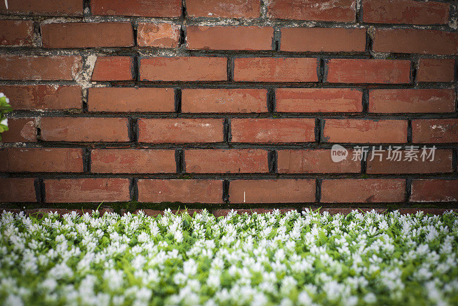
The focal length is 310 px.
Operator: How long is the brick at pixel (87, 35), as best you can tell? No need to be exact.
Robot: About 0.21 metres, I think.
Operator: Please tell me the depth of the brick at pixel (87, 35) as seen from the camera. No need to be exact.
Robot: 0.74 metres.
